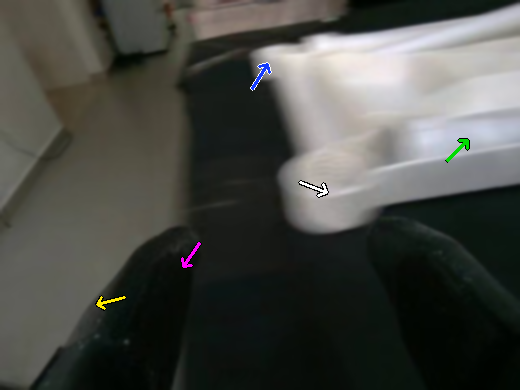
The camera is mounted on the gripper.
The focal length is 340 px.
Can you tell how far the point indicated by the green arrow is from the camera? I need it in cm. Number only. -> 20.4
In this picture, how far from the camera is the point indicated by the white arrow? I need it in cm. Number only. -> 20.1
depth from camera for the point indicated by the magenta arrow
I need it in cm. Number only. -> 8.9
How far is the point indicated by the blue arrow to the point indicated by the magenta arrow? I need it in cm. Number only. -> 38.4
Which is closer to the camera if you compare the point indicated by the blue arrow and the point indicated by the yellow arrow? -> point indicated by the yellow arrow
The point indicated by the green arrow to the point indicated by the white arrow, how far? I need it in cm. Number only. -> 9.3
